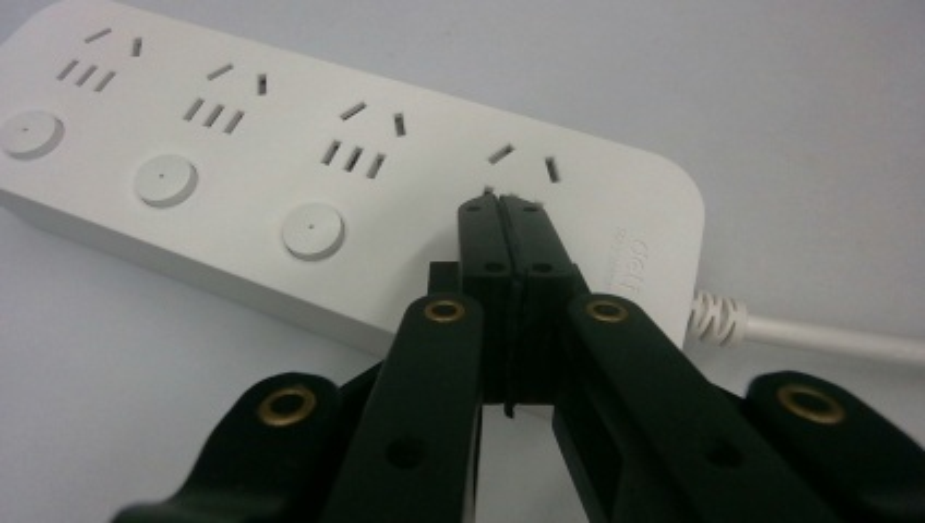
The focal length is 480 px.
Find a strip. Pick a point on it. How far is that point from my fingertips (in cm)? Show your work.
Where the fingertips would meet: pixel (504, 270), depth ≈ 11.2 cm
Strip: pixel (328, 140), depth ≈ 12.6 cm
Ahead = object depth - fingertip depth = 12.6 - 11.2 = 1.4 cm
Right of the fingertips ≈ -4.5 cm
Down from the fingertips ≈ -3.4 cm
Distance = √(ahead² + right² + down²) = √(1.4² + (-4.5)² + (-3.4)²) = 5.8 cm
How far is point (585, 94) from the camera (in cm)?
17.3
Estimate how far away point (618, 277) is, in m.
0.11
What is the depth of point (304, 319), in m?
0.12
